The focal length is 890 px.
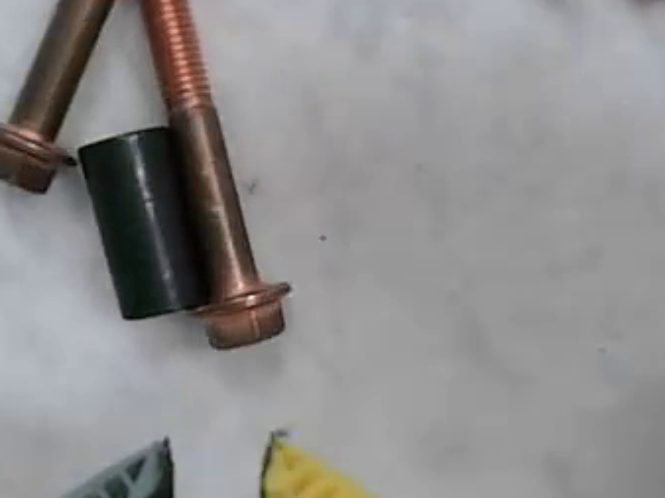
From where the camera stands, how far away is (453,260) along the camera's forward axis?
18.3 cm

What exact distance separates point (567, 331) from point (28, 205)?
0.115 m

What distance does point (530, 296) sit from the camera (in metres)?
0.183

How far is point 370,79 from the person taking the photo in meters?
0.179

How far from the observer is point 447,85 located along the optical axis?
0.178 metres

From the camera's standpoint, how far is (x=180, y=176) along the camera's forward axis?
6.93 inches

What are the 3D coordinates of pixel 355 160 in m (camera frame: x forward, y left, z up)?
(0.182, -0.004, 0.018)

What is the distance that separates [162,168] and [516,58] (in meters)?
0.071

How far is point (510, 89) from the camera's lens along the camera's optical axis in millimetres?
177

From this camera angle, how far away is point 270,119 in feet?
0.595

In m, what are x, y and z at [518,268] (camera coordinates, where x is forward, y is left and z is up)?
(0.183, -0.037, -0.004)

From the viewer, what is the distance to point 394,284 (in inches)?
7.28

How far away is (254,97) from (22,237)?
5.9 cm

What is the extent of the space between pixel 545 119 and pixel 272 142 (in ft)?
0.174

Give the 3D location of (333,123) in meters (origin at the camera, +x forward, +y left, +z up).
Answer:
(0.181, 0.000, 0.025)

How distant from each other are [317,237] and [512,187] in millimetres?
39

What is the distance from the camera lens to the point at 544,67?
17.7 centimetres

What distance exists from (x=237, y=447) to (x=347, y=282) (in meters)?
0.044
